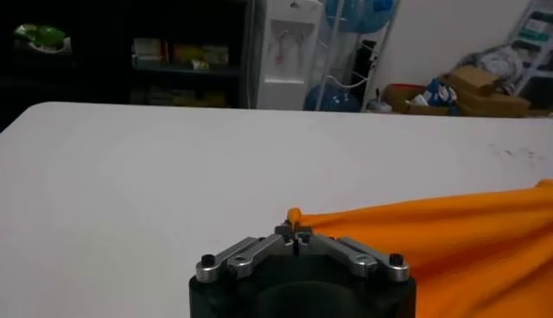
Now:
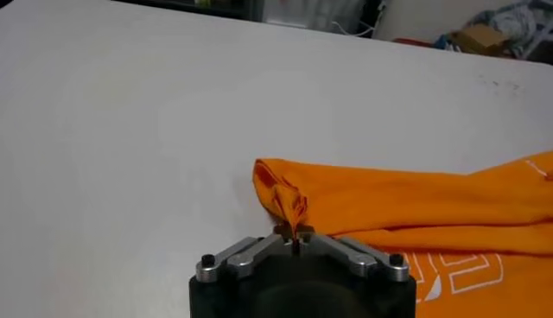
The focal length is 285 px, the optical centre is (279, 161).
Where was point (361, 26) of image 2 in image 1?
[355, 77]
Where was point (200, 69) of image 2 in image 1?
[205, 184]
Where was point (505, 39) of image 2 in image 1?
[496, 78]
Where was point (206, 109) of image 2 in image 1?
[214, 241]
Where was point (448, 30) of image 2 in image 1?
[439, 73]
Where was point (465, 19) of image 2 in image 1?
[454, 61]
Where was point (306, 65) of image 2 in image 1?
[314, 160]
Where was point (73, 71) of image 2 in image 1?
[69, 207]
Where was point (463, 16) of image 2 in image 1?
[452, 59]
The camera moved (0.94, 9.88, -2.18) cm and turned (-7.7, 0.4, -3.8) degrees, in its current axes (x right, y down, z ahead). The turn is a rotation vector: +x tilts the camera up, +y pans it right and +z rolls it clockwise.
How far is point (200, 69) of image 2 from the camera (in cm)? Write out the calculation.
In image 1: (205, 184)
Lens distortion: small
Without the rotation = (205, 184) rotated by (7.7, -0.4, 3.8) degrees = (203, 141)
Disparity in y = 141 - 69 = 72 px
Pixels from centre = 141 - 161 = -20 px
Depth = (focal length * move down - pixels from centre * move ahead) / disparity = (285 * 9.88 - (-20) * (-2.18)) / 72 = (2815.8 - 43.6) / 72 = 2772.2 / 72 = 38.5 cm
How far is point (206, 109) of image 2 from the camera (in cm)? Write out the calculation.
In image 1: (214, 241)
Lens distortion: small
Without the rotation = (214, 241) rotated by (7.7, -0.4, 3.8) degrees = (210, 197)
Disparity in y = 197 - 109 = 88 px
Pixels from centre = 197 - 161 = 36 px
Depth = (focal length * move down - pixels from centre * move ahead) / disparity = (285 * 9.88 - 36 * (-2.18)) / 88 = (2815.8 - (-78.48)) / 88 = 2894.28 / 88 = 32.9 cm
